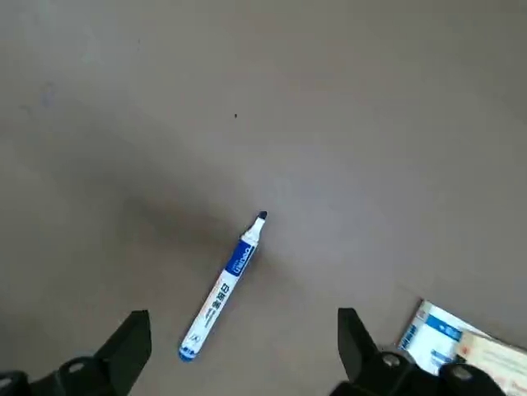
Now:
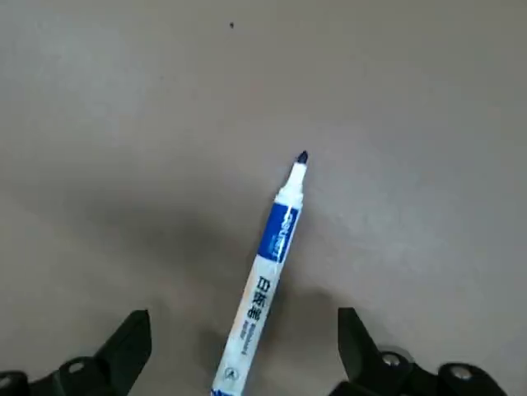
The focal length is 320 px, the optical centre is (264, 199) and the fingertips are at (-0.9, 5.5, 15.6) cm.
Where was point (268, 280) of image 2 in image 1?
[228, 286]
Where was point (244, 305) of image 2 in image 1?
[211, 299]
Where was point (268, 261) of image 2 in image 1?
[230, 275]
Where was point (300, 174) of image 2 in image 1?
[259, 225]
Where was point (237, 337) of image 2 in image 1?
[203, 317]
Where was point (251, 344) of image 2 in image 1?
[211, 322]
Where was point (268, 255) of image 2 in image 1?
[231, 271]
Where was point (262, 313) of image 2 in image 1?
[221, 304]
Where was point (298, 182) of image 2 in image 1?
[258, 230]
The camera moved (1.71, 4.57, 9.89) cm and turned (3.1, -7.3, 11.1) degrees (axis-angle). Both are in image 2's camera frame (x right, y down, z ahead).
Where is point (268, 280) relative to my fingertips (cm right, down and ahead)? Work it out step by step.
Match in image 1: (228, 286)
Lens distortion: small
Without the rotation = (228, 286) rotated by (-3.1, 7.3, -11.1) degrees = (288, 306)
Shift in y = 306 - 280 = 26 px
Pixels from centre = 306 - 199 = 107 px
Depth = (focal length * move down - pixels from centre * move ahead) / shift = (320 * 4.57 - 107 * 9.89) / 26 = (1462.4 - 1058.23) / 26 = 404.17 / 26 = 15.5 cm
Right of the camera = (x - centre x) * depth / focal length = (268 - 264) * 15.5 / 320 = 0.2 cm
Down from the camera = (y - centre y) * depth / focal length = (280 - 199) * 15.5 / 320 = 3.9 cm
From the fingertips = (right, down, depth) - fingertips = (0.2, 3.9, 15.5) - (-0.9, 5.5, 15.6) = (1.1, -1.6, -0.1) cm
Between the fingers? maybe
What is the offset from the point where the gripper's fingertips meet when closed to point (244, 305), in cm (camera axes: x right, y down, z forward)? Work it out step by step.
Match in image 1: (211, 299)
Lens distortion: small
Without the rotation = (211, 299) rotated by (-3.1, 7.3, -11.1) degrees = (273, 322)
Shift in x = 273 - 244 = 29 px
Pixels from centre = 273 - 264 = 9 px
Depth = (focal length * move right - pixels from centre * move ahead) / shift = (320 * 1.71 - 9 * 9.89) / 29 = (547.2 - 89.01) / 29 = 458.19 / 29 = 15.8 cm
Right of the camera = (x - centre x) * depth / focal length = (244 - 264) * 15.8 / 320 = -1.0 cm
Down from the camera = (y - centre y) * depth / focal length = (305 - 199) * 15.8 / 320 = 5.2 cm
From the fingertips = (right, down, depth) - fingertips = (-1.0, 5.2, 15.8) - (-0.9, 5.5, 15.6) = (-0.1, -0.3, 0.2) cm
Between the fingers? yes
